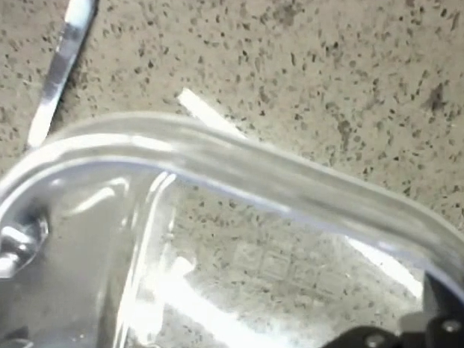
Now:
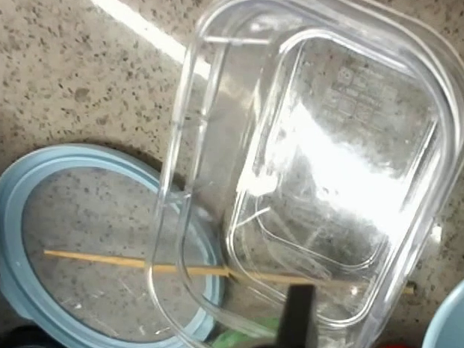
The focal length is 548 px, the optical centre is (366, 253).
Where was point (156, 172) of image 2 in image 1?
out of view
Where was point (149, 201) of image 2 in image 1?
out of view
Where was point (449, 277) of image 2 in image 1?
out of view
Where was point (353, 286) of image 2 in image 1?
out of view
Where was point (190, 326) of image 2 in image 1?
out of view
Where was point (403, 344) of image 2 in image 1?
out of view
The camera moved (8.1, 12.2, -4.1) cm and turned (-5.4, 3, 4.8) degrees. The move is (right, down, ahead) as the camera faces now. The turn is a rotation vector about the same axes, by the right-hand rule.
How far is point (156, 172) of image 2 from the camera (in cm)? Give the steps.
Same point in image 1: out of view, so can't triangulate
Depth ≈ 38.0 cm
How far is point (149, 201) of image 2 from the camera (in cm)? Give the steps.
Same point in image 1: out of view, so can't triangulate
Depth ≈ 39.1 cm
